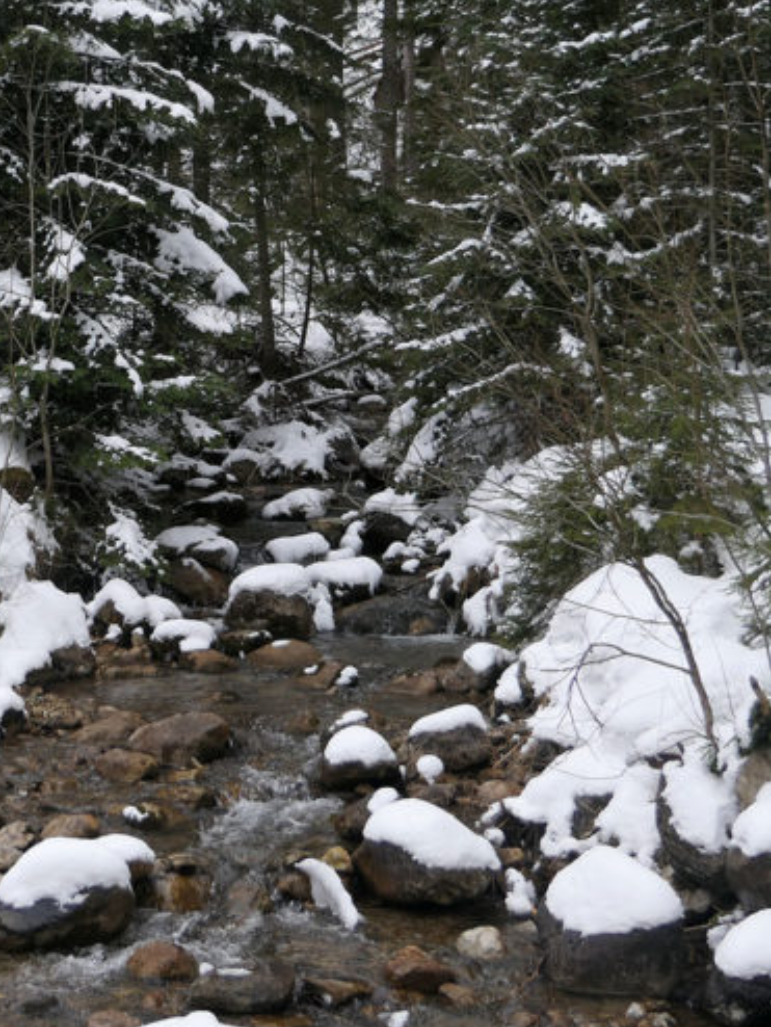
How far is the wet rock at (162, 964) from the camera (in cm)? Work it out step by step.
Edge pixels: (126, 962), (198, 962)
Physical size ≈ 26.1 cm
Apparent size = 198 - 126 = 72 px
Focal length ≈ 1250 px
Distance from the camera = focal length · physical size / apparent size = 1250 · 26.1 / 72 = 453.1 cm
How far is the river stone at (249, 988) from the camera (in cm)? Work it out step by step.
Edge pixels: (188, 996), (295, 987)
Physical size ≈ 37.0 cm
Apparent size = √((295 - 188)² + (996 - 987)²) = 107 px
Distance from the camera = focal length · physical size / apparent size = 1250 · 37.0 / 107 = 432.2 cm
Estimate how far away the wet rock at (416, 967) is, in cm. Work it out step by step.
Edge pixels: (384, 972), (456, 972)
Physical size ≈ 26.3 cm
Apparent size = 456 - 384 = 72 px
Distance from the camera = focal length · physical size / apparent size = 1250 · 26.3 / 72 = 456.6 cm
